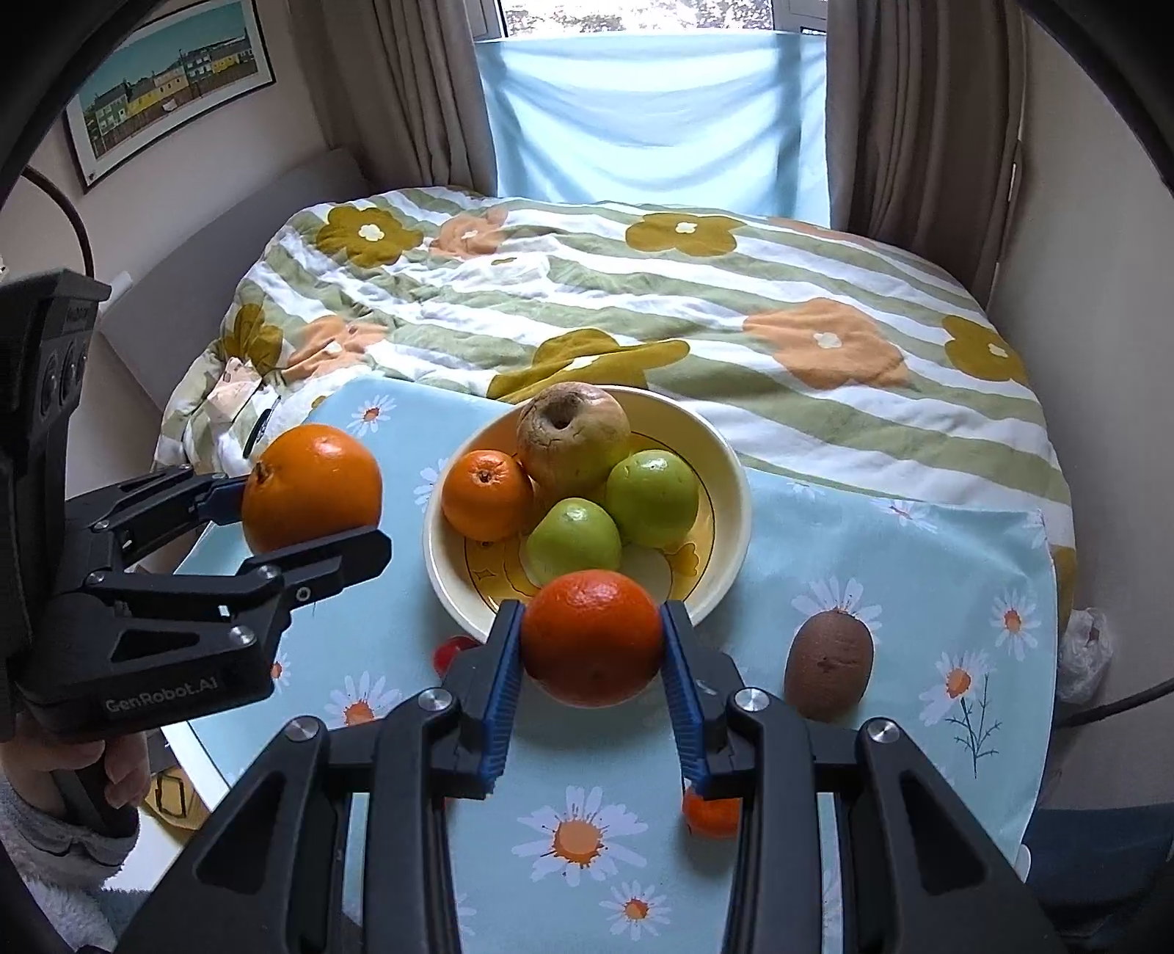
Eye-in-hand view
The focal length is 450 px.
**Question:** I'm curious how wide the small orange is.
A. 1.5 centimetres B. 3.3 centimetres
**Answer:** B.

